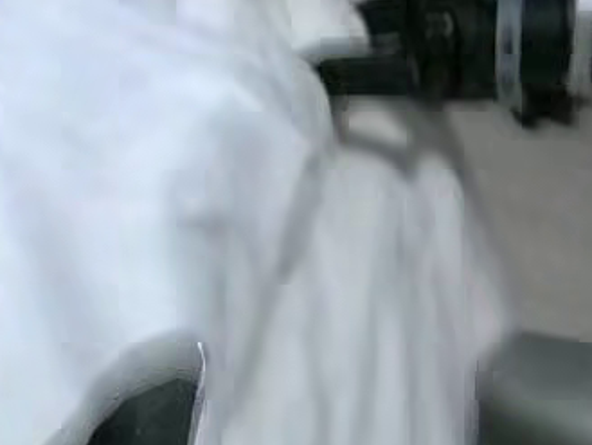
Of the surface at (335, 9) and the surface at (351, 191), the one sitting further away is the surface at (335, 9).
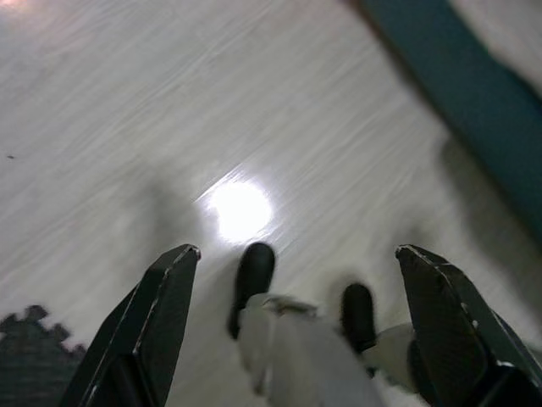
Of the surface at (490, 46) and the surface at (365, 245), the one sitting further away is the surface at (365, 245).
